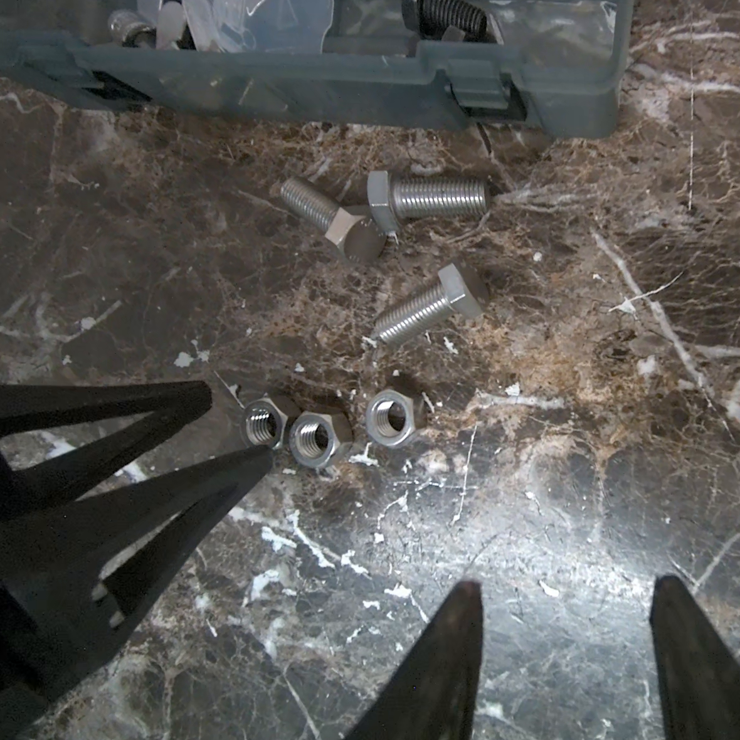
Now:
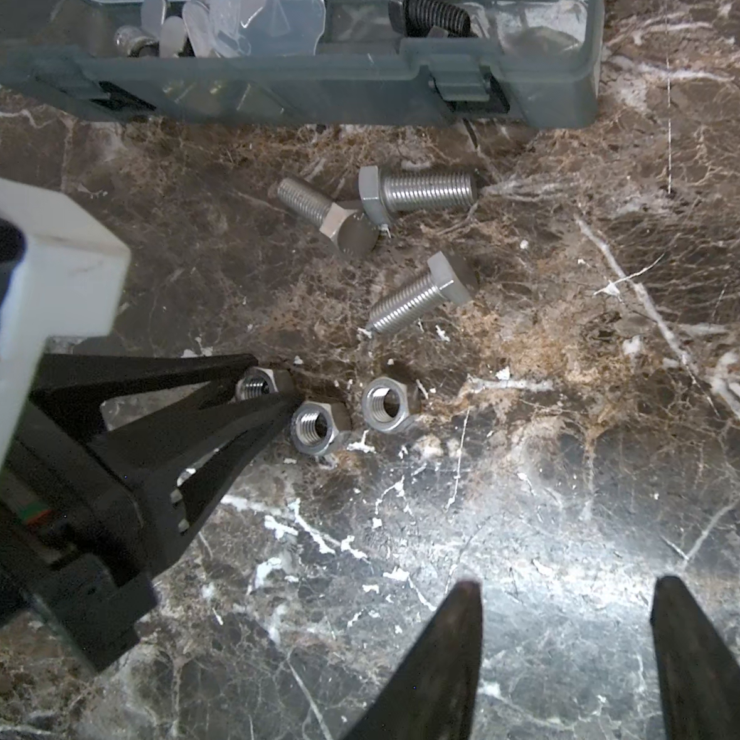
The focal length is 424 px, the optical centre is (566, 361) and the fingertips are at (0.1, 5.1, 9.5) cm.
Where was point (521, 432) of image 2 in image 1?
[530, 450]
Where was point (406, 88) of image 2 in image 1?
[420, 91]
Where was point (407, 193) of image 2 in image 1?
[417, 200]
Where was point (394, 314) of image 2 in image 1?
[401, 325]
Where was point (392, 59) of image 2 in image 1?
[408, 62]
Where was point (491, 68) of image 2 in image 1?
[511, 75]
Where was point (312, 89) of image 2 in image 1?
[320, 87]
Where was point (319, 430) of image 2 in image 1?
[320, 441]
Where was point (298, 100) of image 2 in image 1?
[304, 97]
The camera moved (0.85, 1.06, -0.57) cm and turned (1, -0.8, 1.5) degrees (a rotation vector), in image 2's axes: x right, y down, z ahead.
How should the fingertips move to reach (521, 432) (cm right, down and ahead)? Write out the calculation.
Same point in image 1: (530, 450)
Lens distortion: small
With the camera's turn undone = (530, 450) rotated by (-1, 0.8, -1.5) degrees = (538, 458)
Shift in y = 458 - 432 = 26 px
Pixels from centre = 458 - 361 = 97 px
Depth = (focal length * move down - pixels from centre * move ahead) / shift = (424 * 1.06 - 97 * (-0.57)) / 26 = (449.44 - (-55.29)) / 26 = 504.73 / 26 = 19.4 cm
Right of the camera ~ -2.1 cm
Down from the camera ~ 3.0 cm
From the fingertips = (right, down, depth) - fingertips = (-2.1, 3.0, 19.4) - (0.1, 5.1, 9.5) = (-2.2, -2.1, 9.9) cm
Between the fingers? no
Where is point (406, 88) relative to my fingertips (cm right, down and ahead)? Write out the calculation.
Same point in image 1: (420, 91)
Lens distortion: small
With the camera's turn undone = (420, 91) rotated by (-1, 0.8, -1.5) degrees = (421, 106)
Shift in y = 106 - 88 = 18 px
Pixels from centre = 106 - 361 = -255 px
Depth = (focal length * move down - pixels from centre * move ahead) / shift = (424 * 1.06 - (-255) * (-0.57)) / 18 = (449.44 - 145.35) / 18 = 304.09 / 18 = 16.9 cm
Right of the camera ~ -6.4 cm
Down from the camera ~ -10.2 cm
From the fingertips = (right, down, depth) - fingertips = (-6.4, -10.2, 16.9) - (0.1, 5.1, 9.5) = (-6.5, -15.3, 7.4) cm
Between the fingers? no
